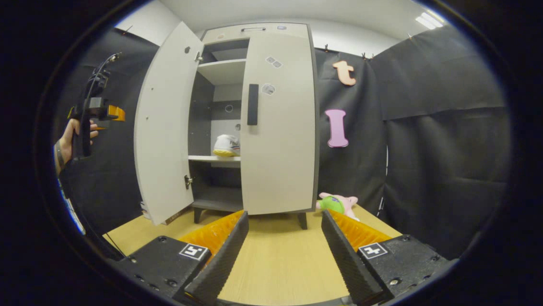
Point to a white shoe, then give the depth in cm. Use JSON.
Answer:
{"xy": [226, 146], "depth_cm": 49.7}

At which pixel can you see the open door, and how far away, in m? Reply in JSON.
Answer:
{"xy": [166, 124], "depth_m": 0.404}

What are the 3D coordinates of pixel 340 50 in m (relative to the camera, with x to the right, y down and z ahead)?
(0.614, -1.087, 1.008)

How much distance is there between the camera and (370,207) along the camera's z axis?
1.062 m

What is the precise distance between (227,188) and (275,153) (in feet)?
1.336

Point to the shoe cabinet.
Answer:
(255, 31)

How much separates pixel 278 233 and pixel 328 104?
100.5 centimetres

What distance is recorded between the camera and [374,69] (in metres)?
0.945

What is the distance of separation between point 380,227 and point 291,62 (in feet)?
2.907

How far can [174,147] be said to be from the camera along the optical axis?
0.456 meters

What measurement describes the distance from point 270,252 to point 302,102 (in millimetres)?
593

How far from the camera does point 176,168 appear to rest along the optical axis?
468mm

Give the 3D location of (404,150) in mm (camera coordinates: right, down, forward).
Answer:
(968, -21, 810)

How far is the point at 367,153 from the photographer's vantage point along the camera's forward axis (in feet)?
3.367

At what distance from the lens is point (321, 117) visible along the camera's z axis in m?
1.037

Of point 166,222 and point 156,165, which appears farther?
point 166,222

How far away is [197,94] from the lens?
1.963 ft

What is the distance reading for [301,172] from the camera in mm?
523

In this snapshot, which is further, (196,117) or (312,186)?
(196,117)

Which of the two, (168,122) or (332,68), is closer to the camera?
(168,122)
